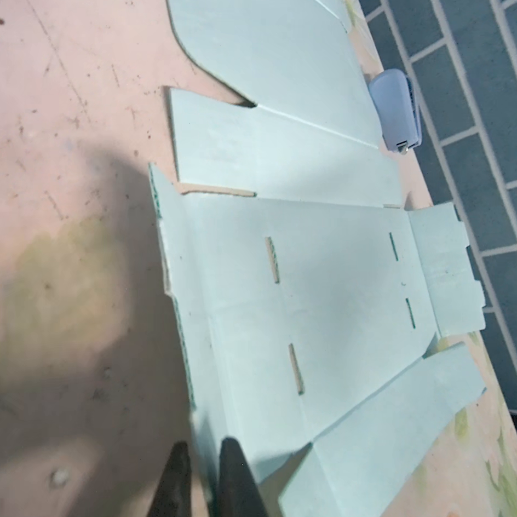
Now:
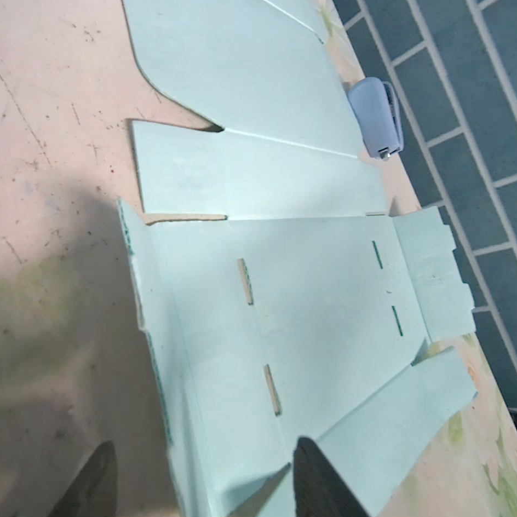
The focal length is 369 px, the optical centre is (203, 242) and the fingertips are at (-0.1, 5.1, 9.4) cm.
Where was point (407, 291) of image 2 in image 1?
[420, 284]
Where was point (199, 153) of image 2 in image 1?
[232, 127]
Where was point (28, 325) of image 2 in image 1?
[68, 281]
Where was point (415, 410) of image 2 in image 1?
[427, 401]
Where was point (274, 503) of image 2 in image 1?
[299, 479]
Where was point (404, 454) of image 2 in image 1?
[416, 443]
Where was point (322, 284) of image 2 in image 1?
[343, 270]
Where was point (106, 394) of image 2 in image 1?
[141, 357]
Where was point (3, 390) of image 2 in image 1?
[44, 344]
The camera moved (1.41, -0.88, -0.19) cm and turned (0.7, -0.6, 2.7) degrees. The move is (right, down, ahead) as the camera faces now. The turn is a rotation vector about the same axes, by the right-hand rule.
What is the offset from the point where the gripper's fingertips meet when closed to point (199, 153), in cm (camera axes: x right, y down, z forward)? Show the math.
Match in image 1: (232, 127)
Lens distortion: small
With the camera's turn undone = (232, 127) rotated by (-0.7, 0.6, -2.7) degrees = (230, 131)
Shift in x = 230 - 199 = 31 px
Pixels from centre = 230 - 203 = 27 px
Depth = (focal length * move right - pixels from centre * move ahead) / shift = (369 * 1.41 - 27 * (-0.19)) / 31 = (520.29 - (-5.13)) / 31 = 525.42 / 31 = 16.9 cm
Right of the camera ≈ -0.2 cm
Down from the camera ≈ -3.8 cm
From the fingertips = (right, down, depth) - fingertips = (-0.2, -3.8, 16.9) - (-0.1, 5.1, 9.4) = (-0.1, -8.9, 7.5) cm
Would closing now pinch that exact spot? no
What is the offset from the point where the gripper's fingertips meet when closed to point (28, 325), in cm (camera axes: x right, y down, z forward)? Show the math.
Match in image 1: (68, 281)
Lens distortion: small
With the camera's turn undone = (68, 281) rotated by (-0.7, 0.6, -2.7) degrees = (74, 292)
Shift in x = 74 - 28 = 46 px
Pixels from centre = 74 - 203 = -129 px
Depth = (focal length * move right - pixels from centre * move ahead) / shift = (369 * 1.41 - (-129) * (-0.19)) / 46 = (520.29 - 24.51) / 46 = 495.78 / 46 = 10.8 cm
Right of the camera ≈ -5.1 cm
Down from the camera ≈ 2.2 cm
From the fingertips = (right, down, depth) - fingertips = (-5.1, 2.2, 10.8) - (-0.1, 5.1, 9.4) = (-5.0, -2.9, 1.4) cm
Would closing now pinch that exact spot? no
